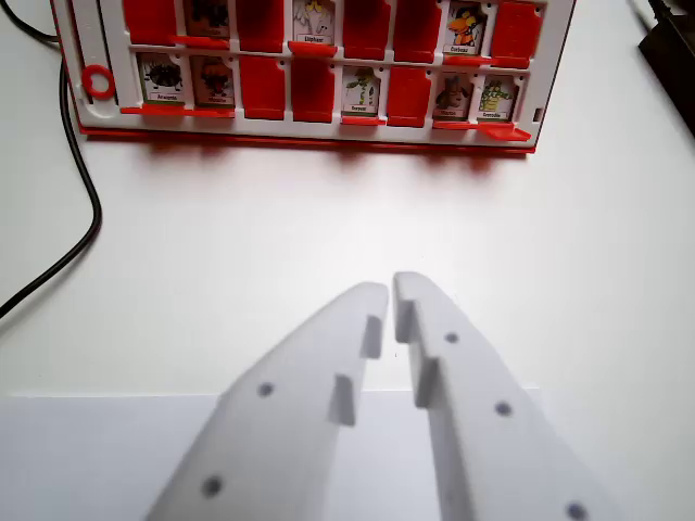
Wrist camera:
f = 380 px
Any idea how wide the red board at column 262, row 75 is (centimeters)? 2.6 cm.
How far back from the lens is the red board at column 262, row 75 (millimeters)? 235 mm.
